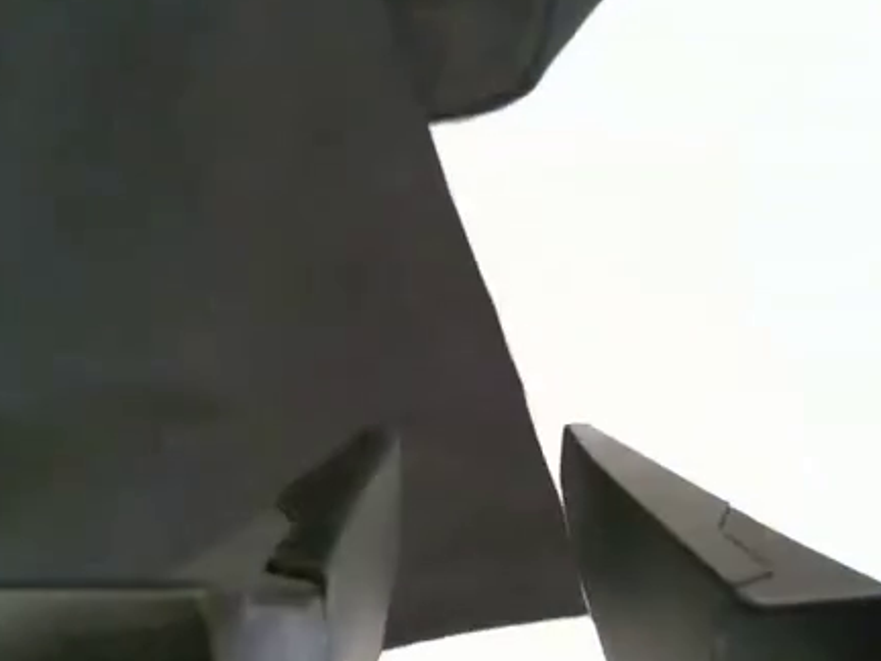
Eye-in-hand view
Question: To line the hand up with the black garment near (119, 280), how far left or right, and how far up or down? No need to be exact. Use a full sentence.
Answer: Lining the jaws up with the black garment requires a translation of 8 cm left and 2 cm up.

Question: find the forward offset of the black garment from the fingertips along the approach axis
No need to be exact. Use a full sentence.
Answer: Only counting the approach direction, the black garment is forward of the fingertip plane by 5 cm.

